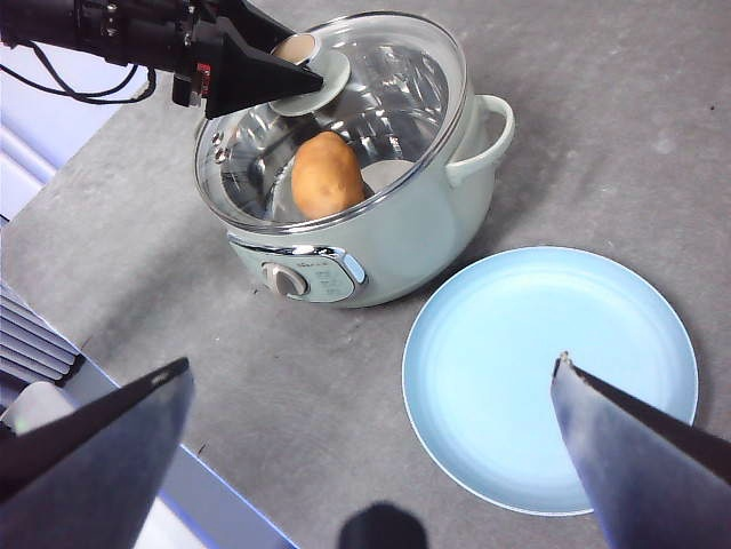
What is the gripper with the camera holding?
Nothing
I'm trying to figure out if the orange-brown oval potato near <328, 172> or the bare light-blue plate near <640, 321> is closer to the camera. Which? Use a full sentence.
Between the orange-brown oval potato near <328, 172> and the bare light-blue plate near <640, 321>, the one that comes first in depth is the bare light-blue plate.
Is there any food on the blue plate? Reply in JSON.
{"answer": "no"}
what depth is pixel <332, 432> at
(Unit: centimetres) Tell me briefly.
Pixel <332, 432> lies at roughly 42.5 centimeters from the camera.
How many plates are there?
Just one
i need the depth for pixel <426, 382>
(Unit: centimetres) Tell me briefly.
From the lens, pixel <426, 382> is about 41.1 centimeters away.
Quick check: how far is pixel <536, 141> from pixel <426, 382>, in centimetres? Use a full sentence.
The real-world distance between pixel <536, 141> and pixel <426, 382> is approximately 26.8 centimeters.
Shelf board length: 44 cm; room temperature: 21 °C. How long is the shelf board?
The shelf board is 44 cm long.
